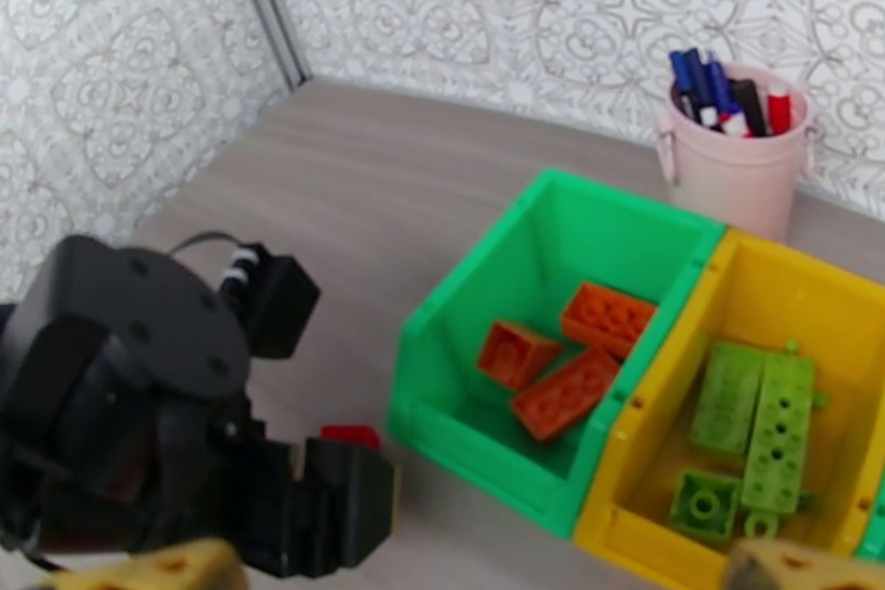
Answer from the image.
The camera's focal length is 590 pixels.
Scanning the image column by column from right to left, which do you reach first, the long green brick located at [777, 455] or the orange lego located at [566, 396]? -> the long green brick
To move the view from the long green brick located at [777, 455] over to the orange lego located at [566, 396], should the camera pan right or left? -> left
